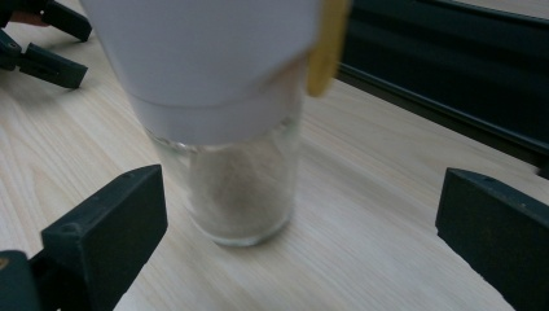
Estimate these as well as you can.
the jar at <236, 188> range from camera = 5.3 inches
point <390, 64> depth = 11.3 inches
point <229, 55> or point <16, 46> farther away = point <16, 46>
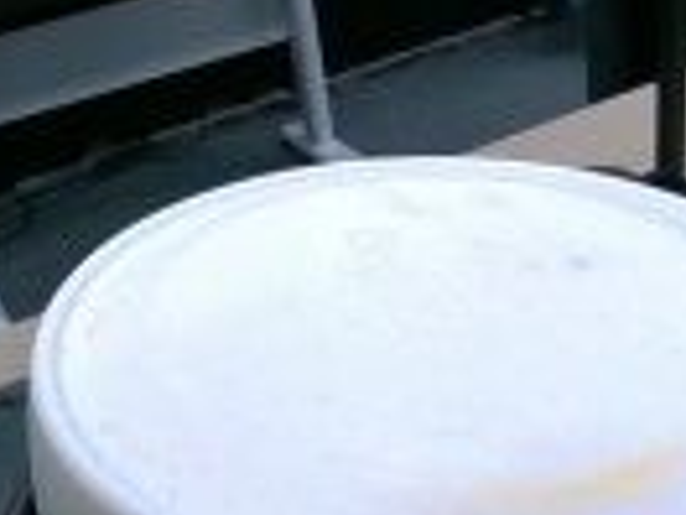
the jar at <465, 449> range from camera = 2.6 inches
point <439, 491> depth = 2.5 inches
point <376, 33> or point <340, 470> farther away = point <376, 33>
